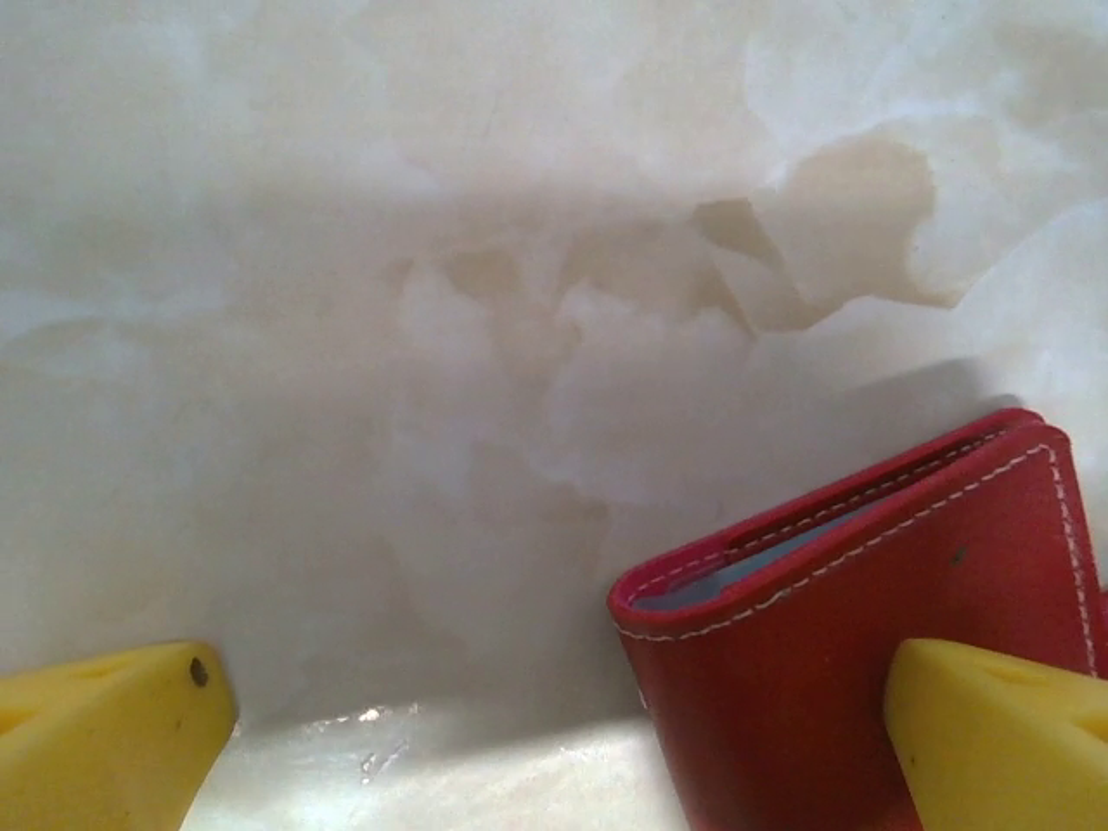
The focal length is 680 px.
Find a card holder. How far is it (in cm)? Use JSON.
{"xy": [866, 624], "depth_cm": 9.1}
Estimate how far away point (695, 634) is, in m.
0.086
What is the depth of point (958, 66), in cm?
10.3
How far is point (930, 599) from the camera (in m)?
0.093
